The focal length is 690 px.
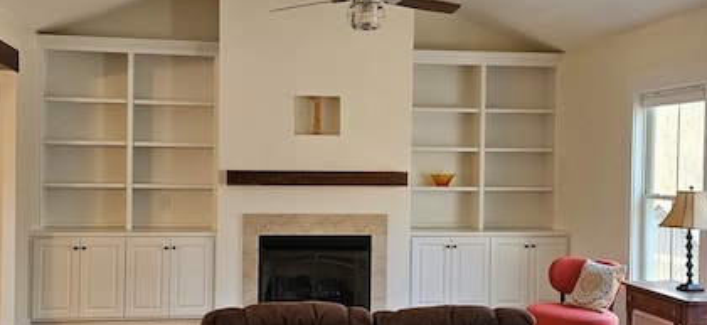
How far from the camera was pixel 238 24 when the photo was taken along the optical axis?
582 cm

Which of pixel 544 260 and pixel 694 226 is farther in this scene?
pixel 544 260

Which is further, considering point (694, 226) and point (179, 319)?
point (179, 319)

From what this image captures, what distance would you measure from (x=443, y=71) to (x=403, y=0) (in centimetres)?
314

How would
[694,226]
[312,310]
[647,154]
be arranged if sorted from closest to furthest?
1. [312,310]
2. [694,226]
3. [647,154]

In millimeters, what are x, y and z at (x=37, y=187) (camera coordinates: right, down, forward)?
(-2809, 224, 5942)

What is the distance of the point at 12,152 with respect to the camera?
205 inches

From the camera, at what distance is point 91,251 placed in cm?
579

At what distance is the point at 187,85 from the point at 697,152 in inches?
171

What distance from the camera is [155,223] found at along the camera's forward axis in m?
6.44

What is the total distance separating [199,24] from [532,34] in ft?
10.4

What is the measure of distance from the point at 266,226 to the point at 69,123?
2.16 meters

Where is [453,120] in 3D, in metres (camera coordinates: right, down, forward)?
(1.01, -0.43, 7.09)

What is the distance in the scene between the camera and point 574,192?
6568mm

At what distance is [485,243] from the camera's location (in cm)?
648

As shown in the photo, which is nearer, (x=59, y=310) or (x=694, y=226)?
(x=694, y=226)

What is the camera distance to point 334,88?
235 inches

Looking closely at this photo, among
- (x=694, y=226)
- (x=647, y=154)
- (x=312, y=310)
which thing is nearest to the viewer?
(x=312, y=310)

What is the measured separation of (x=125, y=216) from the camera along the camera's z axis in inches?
250

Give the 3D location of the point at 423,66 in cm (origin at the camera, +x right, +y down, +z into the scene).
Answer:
(70, -96, 699)

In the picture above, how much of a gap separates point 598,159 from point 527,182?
1087mm

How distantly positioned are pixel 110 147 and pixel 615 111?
451 cm

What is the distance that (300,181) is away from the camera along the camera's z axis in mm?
5836
